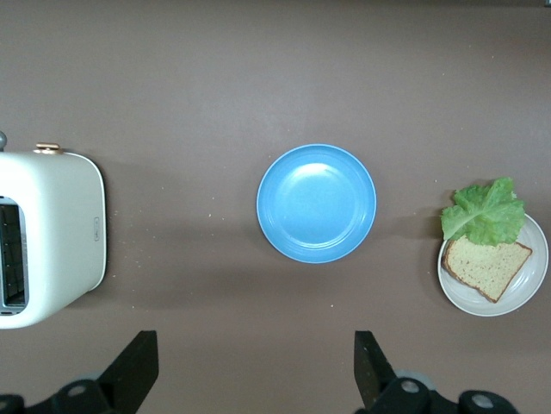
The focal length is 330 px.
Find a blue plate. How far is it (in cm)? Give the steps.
Pixel: (316, 198)
Endpoints: (256, 203), (375, 203)
Apparent size = 375 - 256 = 119 px
Real size: about 20.0 cm
Depth = focal length * real size / apparent size = 330 * 20.0 / 119 = 55.5 cm
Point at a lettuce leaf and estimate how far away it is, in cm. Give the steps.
Pixel: (486, 215)
Endpoints: (478, 185), (487, 244)
Apparent size = sqrt((487 - 478)^2 + (244 - 185)^2) = 60 px
Real size: about 10.3 cm
Depth = focal length * real size / apparent size = 330 * 10.3 / 60 = 56.7 cm
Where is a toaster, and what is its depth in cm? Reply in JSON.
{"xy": [52, 193], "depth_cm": 41.6}
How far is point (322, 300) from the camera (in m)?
0.60
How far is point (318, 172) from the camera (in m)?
0.56
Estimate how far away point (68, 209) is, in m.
0.45
